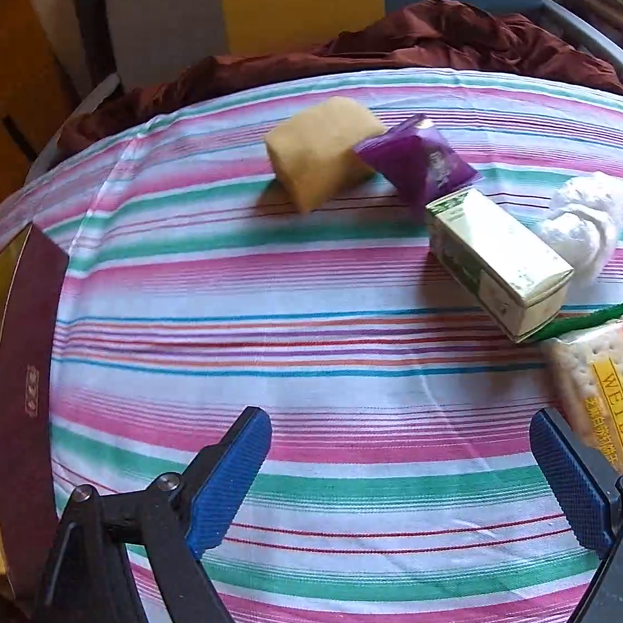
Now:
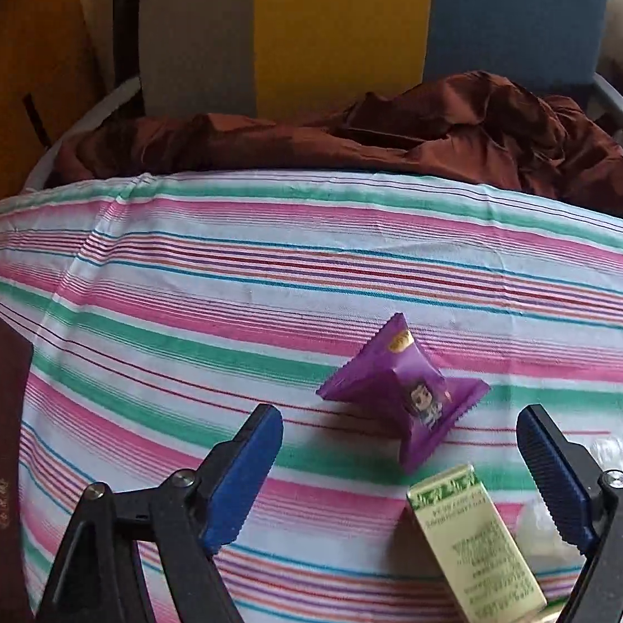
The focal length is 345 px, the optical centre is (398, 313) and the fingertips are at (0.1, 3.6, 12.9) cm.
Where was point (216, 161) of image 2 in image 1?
[224, 88]
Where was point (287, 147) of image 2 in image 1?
[284, 66]
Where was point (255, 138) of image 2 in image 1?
[255, 65]
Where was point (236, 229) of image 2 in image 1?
[256, 117]
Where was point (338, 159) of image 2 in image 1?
[329, 66]
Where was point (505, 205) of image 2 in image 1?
[468, 76]
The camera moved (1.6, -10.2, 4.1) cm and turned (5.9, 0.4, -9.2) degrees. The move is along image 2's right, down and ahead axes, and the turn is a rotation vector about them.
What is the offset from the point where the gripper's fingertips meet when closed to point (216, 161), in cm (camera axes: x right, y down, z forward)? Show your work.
Same point in image 1: (224, 88)
Lens distortion: too large to triangulate
Estimated depth ≈ 25.5 cm
Right of the camera ≈ -16.3 cm
Down from the camera ≈ -13.6 cm
From the fingertips = (right, down, depth) - fingertips = (-16.3, -13.6, 25.5) - (0.1, 3.6, 12.9) = (-16.4, -17.2, 12.6) cm
Is that point where the fingertips would close? no
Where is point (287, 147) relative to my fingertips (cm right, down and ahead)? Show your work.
Same point in image 1: (284, 66)
Lens distortion: too large to triangulate
Estimated depth ≈ 26.2 cm
Right of the camera ≈ -9.6 cm
Down from the camera ≈ -14.3 cm
From the fingertips = (right, down, depth) - fingertips = (-9.6, -14.3, 26.2) - (0.1, 3.6, 12.9) = (-9.7, -17.9, 13.3) cm
Is that point where the fingertips would close? no
